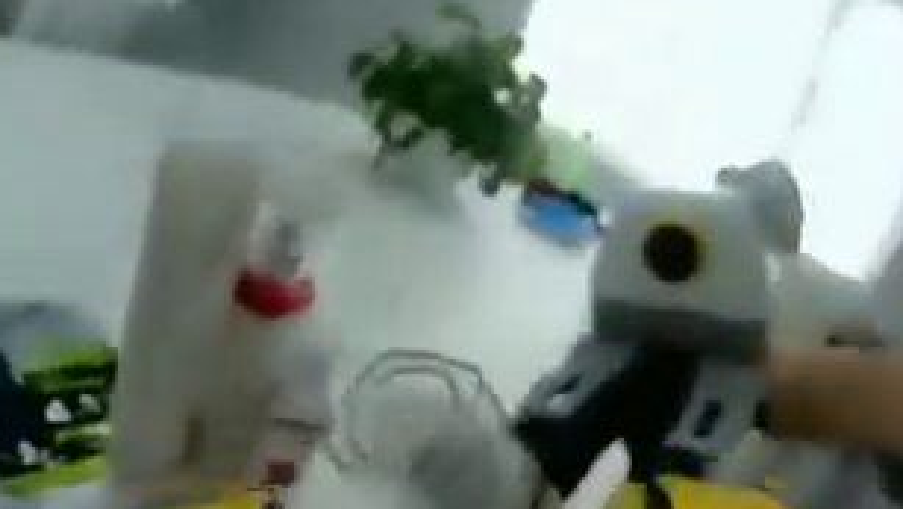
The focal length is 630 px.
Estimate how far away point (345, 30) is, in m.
3.006
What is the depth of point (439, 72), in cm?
105.6
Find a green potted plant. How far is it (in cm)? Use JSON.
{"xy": [451, 95], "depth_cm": 103.9}
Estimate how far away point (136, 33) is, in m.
1.289
